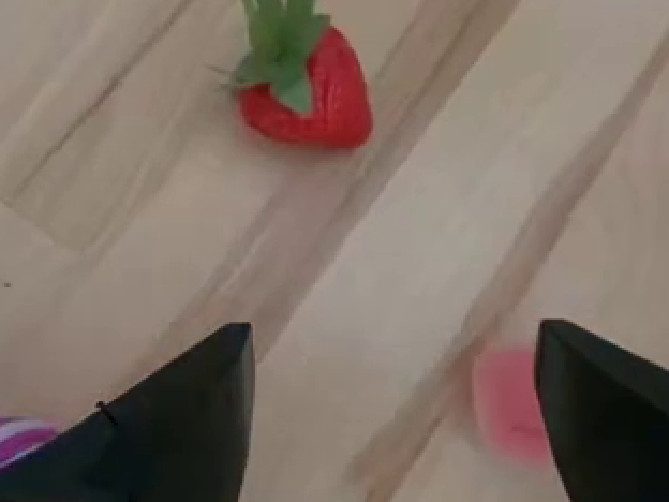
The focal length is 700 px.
So how far is the spot at <519, 498> from the spot at <468, 421>? Report lengths in cm.
~2.4cm
So how far is the spot at <509, 271> from the spot at <275, 101>? Report lengths in cm.
~7.8cm
So how far is the spot at <273, 16> from the spot at <577, 74>? Report lengths in cm.
~9.3cm
Can you tell how far the spot at <275, 101> is from the camera? Report lengths in cm.
~16.0cm
How far is the spot at <519, 498> from me, looking through this camera? Report lengths in cm.
~18.2cm
